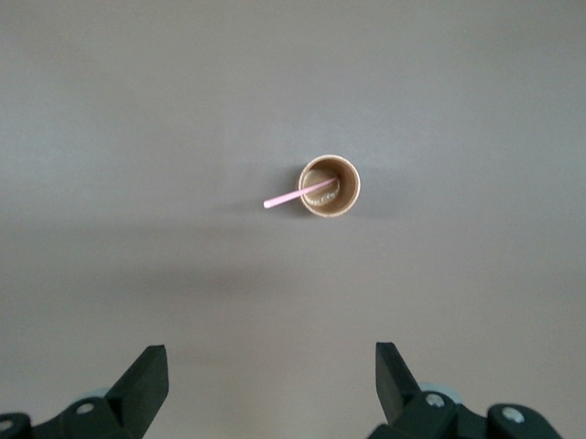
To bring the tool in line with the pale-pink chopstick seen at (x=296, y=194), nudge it right.
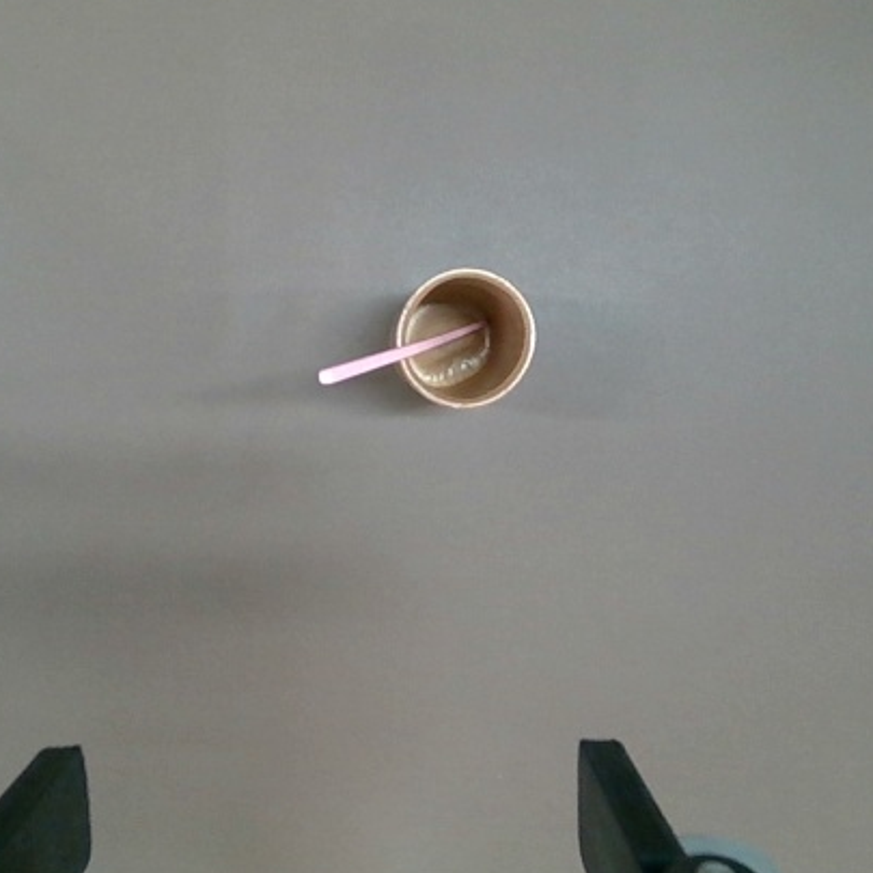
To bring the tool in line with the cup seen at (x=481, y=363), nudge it right.
